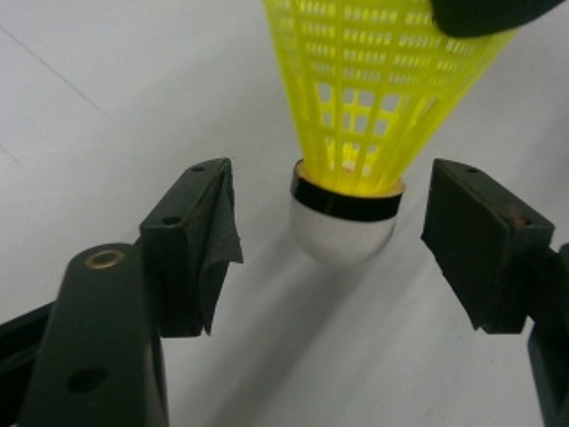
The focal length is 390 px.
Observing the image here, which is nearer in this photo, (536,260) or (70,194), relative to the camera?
(536,260)

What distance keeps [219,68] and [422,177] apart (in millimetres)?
91

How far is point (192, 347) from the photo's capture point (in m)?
0.118

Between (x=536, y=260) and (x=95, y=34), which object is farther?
(x=95, y=34)

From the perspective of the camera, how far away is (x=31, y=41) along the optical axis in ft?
0.491

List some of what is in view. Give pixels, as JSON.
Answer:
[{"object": "yellow shuttlecock", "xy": [379, 84]}]

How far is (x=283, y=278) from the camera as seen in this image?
0.422 feet

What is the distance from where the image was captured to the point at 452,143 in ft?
0.508

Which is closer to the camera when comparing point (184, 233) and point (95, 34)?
point (184, 233)

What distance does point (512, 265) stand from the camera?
0.069 m

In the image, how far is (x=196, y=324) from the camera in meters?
0.075

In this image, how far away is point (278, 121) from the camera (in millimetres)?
149

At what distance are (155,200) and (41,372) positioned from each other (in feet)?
0.289

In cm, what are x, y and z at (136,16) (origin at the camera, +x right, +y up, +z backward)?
(-6.0, 7.9, -15.9)

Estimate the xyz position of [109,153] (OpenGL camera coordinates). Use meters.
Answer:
(-0.060, 0.021, -0.138)

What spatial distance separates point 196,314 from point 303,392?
59mm

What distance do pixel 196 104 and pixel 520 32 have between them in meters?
0.161

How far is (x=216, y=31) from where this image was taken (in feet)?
0.528
